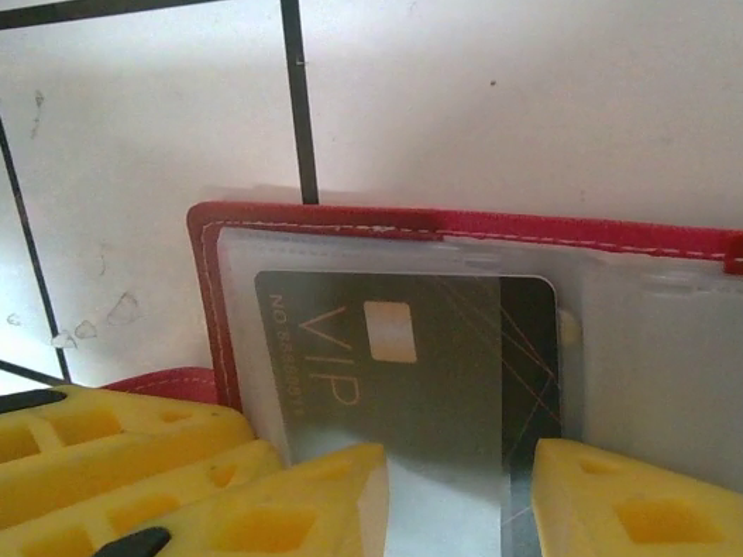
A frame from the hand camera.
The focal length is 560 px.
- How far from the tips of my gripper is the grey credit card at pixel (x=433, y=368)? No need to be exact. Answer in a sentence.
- From the end effector fingertips to the grey credit card at pixel (x=433, y=368) it is 2 cm.
